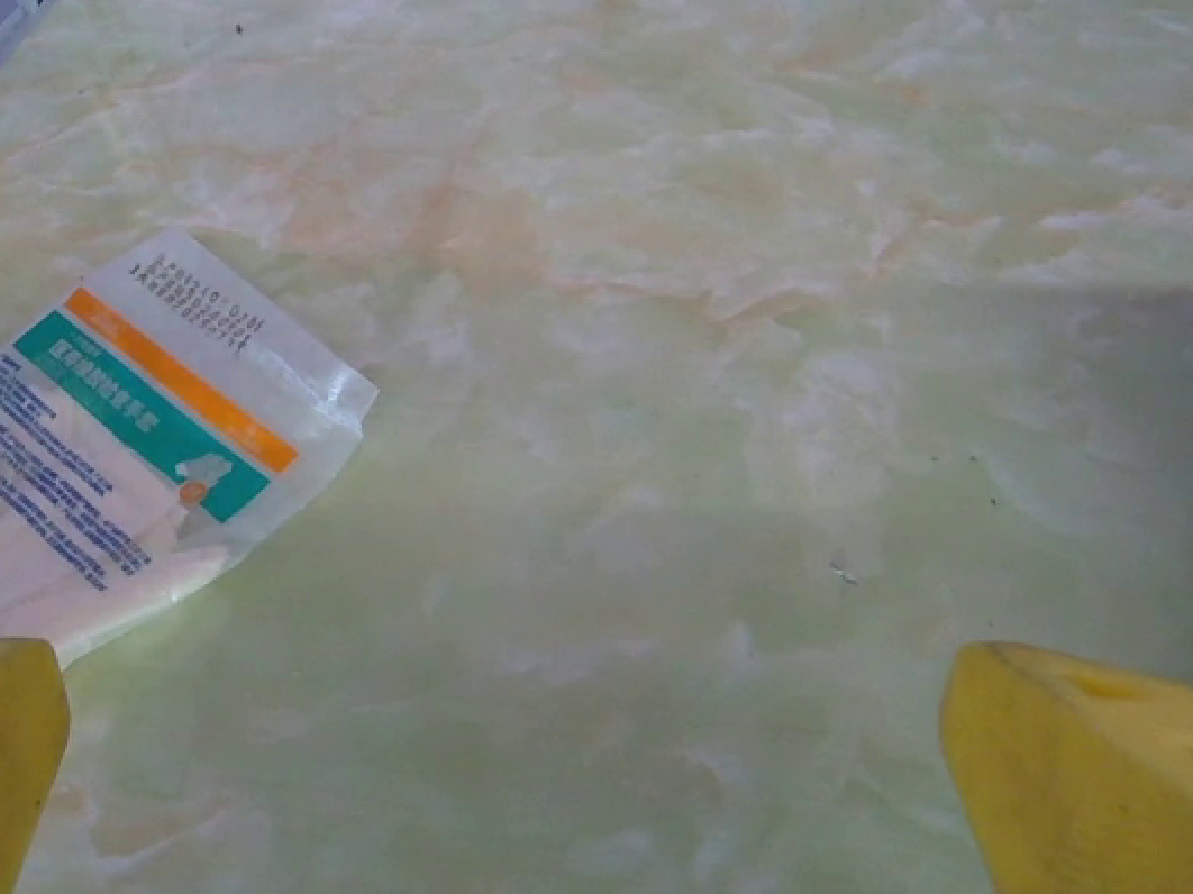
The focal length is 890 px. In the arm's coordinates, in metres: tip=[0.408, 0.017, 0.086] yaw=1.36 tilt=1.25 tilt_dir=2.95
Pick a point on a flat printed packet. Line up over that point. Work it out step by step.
Flat printed packet: pixel (41, 459)
Going straight down, the gripper lands at: (521, 819)
Error right in the image ≈ -0.106 m
Error up in the image ≈ 0.069 m
Image right, in the arm's axes = (cos(yaw), sin(yaw)) = (cos(1.36), sin(1.36)) = (0.209, 0.978)
Image up, in the arm's axes = (-sin(yaw), cos(yaw)) = (-0.978, 0.209)
Move = error right * image right + error up * image up = -0.106 * (0.209, 0.978) + 0.069 * (-0.978, 0.209) = (-0.090, -0.089) m
New position = tip + move = (0.408, 0.017) + (-0.090, -0.089) = (0.318, -0.072) m
Length of the move = sqrt((-0.090)^2 + (-0.089)^2) = 0.127 m
Lined up before the move (within 0.02 m)? 0.127 >= 0.02, so no
